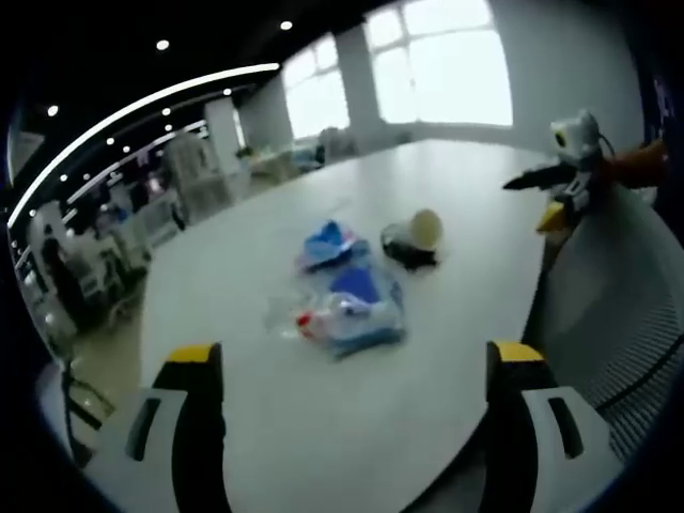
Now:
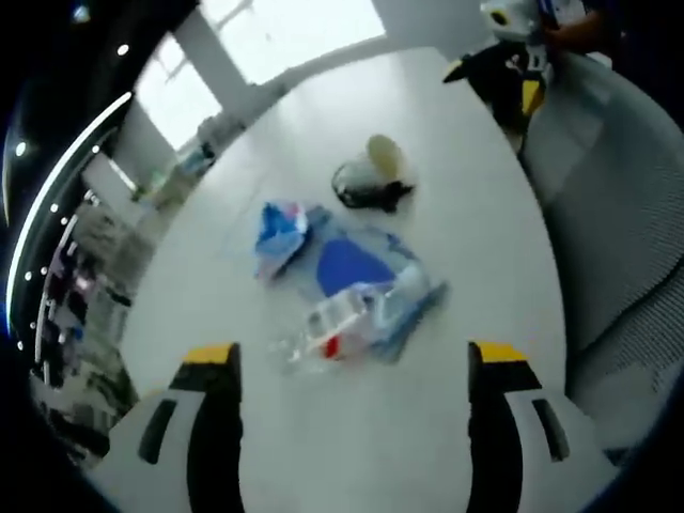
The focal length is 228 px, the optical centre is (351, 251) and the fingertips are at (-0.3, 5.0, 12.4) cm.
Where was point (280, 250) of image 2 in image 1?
[320, 253]
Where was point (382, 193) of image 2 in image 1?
[411, 254]
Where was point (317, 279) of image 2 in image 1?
[331, 286]
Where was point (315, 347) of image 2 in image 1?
[294, 315]
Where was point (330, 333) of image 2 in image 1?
[307, 311]
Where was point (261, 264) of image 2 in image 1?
[301, 255]
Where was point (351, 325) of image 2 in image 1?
[324, 316]
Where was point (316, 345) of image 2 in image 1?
[296, 314]
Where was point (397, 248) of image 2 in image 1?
[394, 294]
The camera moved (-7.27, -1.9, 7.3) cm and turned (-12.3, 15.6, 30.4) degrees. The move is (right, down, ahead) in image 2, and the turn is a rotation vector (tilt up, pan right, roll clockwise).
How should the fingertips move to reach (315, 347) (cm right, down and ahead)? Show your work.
In image 1: (294, 315)
Lens distortion: small
Corrected for the turn = (294, 315) rotated by (12.3, -15.6, -30.4) degrees = (260, 307)
Disparity in x = 260 - 315 = -55 px
Pixels from centre = 260 - 351 = -91 px
Depth = (focal length * move right - pixels from centre * move ahead) / disparity = (228 * (-7.27) - (-91) * 7.3) / (-55) = (-1657.56 - (-664.3)) / (-55) = -993.26 / (-55) = 18.1 cm
Right of the camera ~ -3.0 cm
Down from the camera ~ 8.2 cm
Offset = (right, down, depth) - fingertips = (-3.0, 8.2, 18.1) - (-0.3, 5.0, 12.4) = (-2.7, 3.2, 5.7) cm
Between the fingers? no
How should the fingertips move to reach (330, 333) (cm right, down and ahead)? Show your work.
In image 1: (307, 311)
Lens distortion: small
Corrected for the turn = (307, 311) rotated by (12.3, -15.6, -30.4) degrees = (270, 296)
Disparity in x = 270 - 330 = -60 px
Pixels from centre = 270 - 351 = -81 px
Depth = (focal length * move right - pixels from centre * move ahead) / disparity = (228 * (-7.27) - (-81) * 7.3) / (-60) = (-1657.56 - (-591.3)) / (-60) = -1066.26 / (-60) = 17.8 cm
Right of the camera ~ -1.7 cm
Down from the camera ~ 6.8 cm
Offset = (right, down, depth) - fingertips = (-1.7, 6.8, 17.8) - (-0.3, 5.0, 12.4) = (-1.4, 1.8, 5.4) cm
Between the fingers? no
